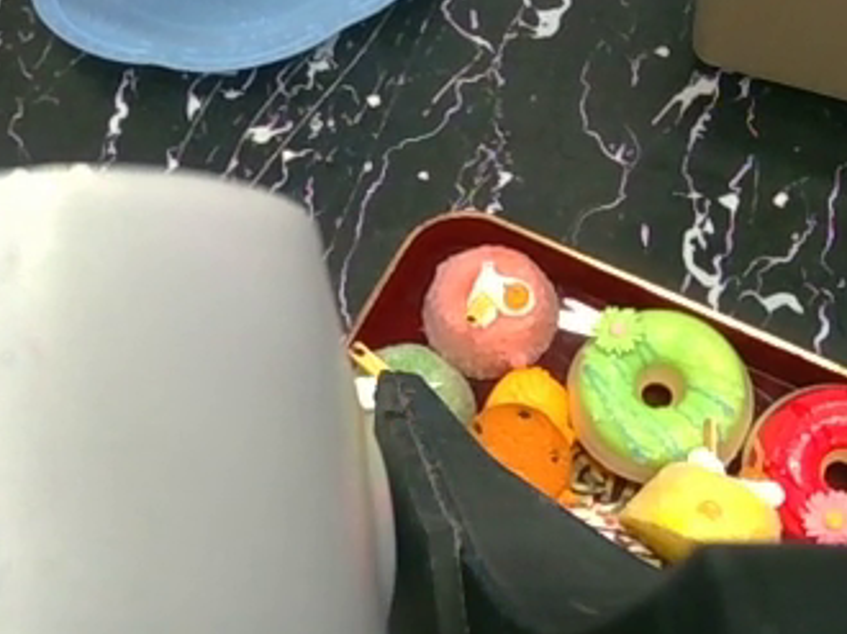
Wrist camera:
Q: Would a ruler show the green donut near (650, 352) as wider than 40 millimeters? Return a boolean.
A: true
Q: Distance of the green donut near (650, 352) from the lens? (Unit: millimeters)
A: 429 millimeters
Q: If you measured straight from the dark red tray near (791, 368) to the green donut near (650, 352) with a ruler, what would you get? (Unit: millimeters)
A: 57 millimeters
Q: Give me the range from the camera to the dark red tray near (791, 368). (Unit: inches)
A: 17.1 inches
